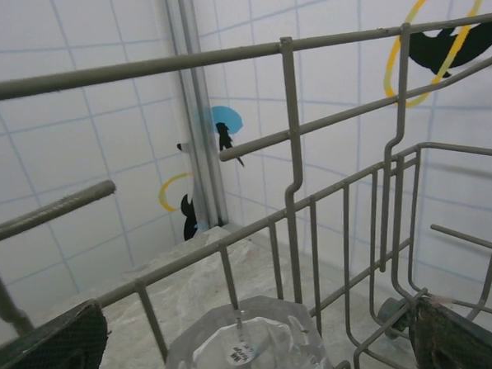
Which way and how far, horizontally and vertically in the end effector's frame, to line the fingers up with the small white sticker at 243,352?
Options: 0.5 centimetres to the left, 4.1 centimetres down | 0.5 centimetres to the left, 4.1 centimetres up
0.5 centimetres to the left, 4.1 centimetres down
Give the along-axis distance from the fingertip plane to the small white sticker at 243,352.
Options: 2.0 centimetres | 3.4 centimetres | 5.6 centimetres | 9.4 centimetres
2.0 centimetres
